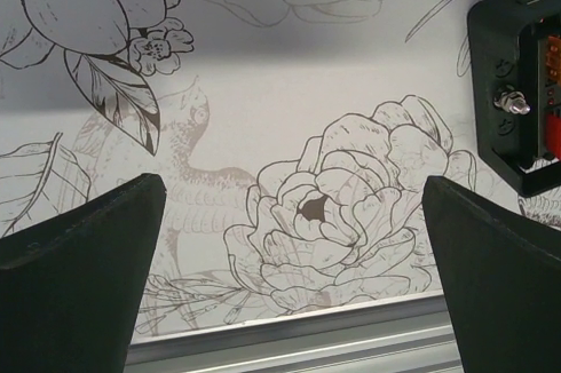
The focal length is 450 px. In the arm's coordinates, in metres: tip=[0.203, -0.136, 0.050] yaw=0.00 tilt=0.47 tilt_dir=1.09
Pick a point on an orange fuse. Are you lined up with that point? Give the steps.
Orange fuse: at (560, 53)
Where the gripper would land: (257, 124)
Offset right in the picture ~ 0.114 m
Offset up in the picture ~ 0.033 m
Picture right, in the arm's axes = (cos(yaw), sin(yaw)) = (cos(0.00), sin(0.00)) = (1.000, 0.000)
Picture up, in the arm's axes = (-sin(yaw), cos(yaw)) = (0.000, 1.000)
Move = offset right * picture right + offset up * picture up = 0.114 * (1.000, 0.000) + 0.033 * (0.000, 1.000) = (0.114, 0.033) m
Target = tip + move = (0.203, -0.136) + (0.114, 0.033) = (0.317, -0.103) m
Distance to move = sqrt(0.114**2 + 0.033**2) = 0.119 m
Lined up (within 0.02 m)? 0.119 >= 0.02, so no
